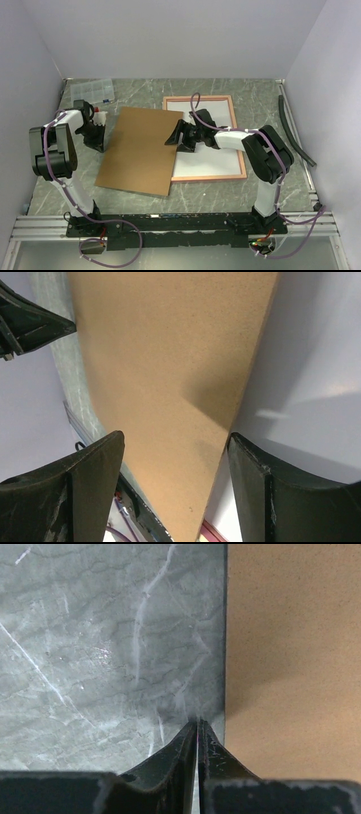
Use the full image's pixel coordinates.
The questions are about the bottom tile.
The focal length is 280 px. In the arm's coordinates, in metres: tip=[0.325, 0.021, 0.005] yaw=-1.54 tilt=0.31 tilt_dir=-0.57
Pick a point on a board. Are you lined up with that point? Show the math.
Board: at (352, 664)
Going straight down, the gripper lands at: (196, 724)
Error right in the picture ≈ 0.077 m
Error up in the picture ≈ 0.035 m
Picture right, in the arm's axes = (cos(yaw), sin(yaw)) = (cos(-1.54), sin(-1.54)) = (0.031, -1.000)
Picture up, in the arm's axes = (-sin(yaw), cos(yaw)) = (1.000, 0.031)
Move = error right · picture right + error up · picture up = 0.077 · (0.031, -1.000) + 0.035 · (1.000, 0.031) = (0.037, -0.076) m
Goal = tip + move = (0.325, 0.021) + (0.037, -0.076) = (0.362, -0.055) m
Distance to move = √(0.037² + (-0.076)²) = 0.085 m
Lined up (within 0.02 m)? 0.085 ≥ 0.02, so no
